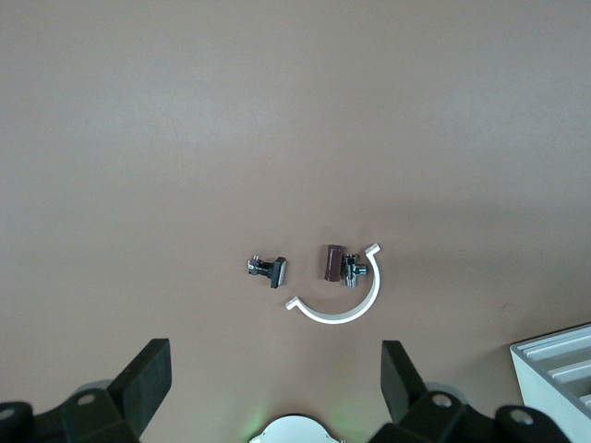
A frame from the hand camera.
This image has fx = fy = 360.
**Distance of the spot at column 558, row 360 from camera < 300 millimeters?**
no

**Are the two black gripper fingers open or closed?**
The gripper fingers are open.

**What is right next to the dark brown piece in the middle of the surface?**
a small black fitting

**Give me the depth of the spot at pixel column 55, row 385. Roughly is fine.**
718 millimeters

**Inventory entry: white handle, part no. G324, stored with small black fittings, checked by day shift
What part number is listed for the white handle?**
G324

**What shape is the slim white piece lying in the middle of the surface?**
a curved arc

